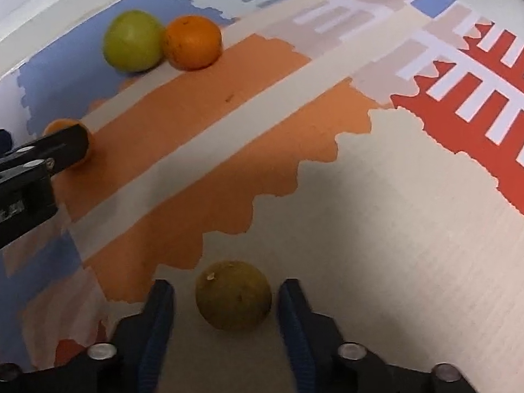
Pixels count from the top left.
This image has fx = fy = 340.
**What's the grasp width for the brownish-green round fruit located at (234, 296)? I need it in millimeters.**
approx. 27 millimeters

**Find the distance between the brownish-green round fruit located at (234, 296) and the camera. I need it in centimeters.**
approx. 11.1 centimeters

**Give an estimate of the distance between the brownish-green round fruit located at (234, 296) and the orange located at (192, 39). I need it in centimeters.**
approx. 16.4 centimeters

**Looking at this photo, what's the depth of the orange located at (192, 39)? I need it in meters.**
approx. 0.199 meters

